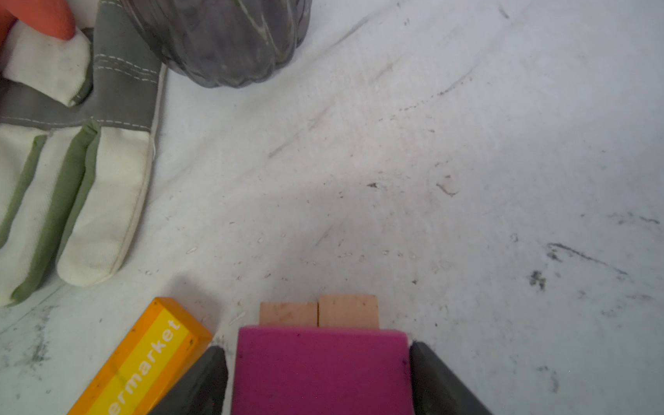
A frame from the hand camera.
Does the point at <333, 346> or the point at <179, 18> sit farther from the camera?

The point at <179, 18>

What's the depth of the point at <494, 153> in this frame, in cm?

Approximately 14.6 cm

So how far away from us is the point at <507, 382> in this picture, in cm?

Approximately 11.5 cm

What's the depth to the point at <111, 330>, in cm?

Approximately 11.9 cm

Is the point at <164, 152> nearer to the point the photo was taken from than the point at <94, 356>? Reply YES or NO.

NO

